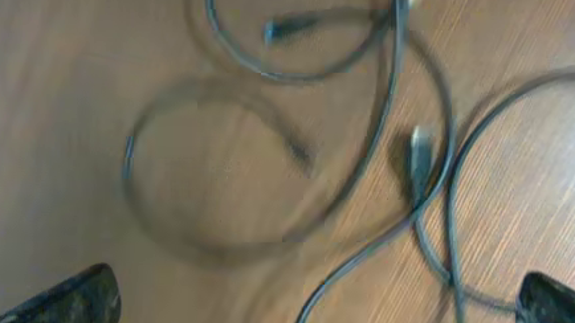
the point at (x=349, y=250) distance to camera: 13 in
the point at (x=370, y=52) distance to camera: 12 in
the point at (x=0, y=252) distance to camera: 18 in
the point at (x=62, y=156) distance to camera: 17 in
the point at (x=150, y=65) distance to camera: 15 in
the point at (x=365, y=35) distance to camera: 13 in
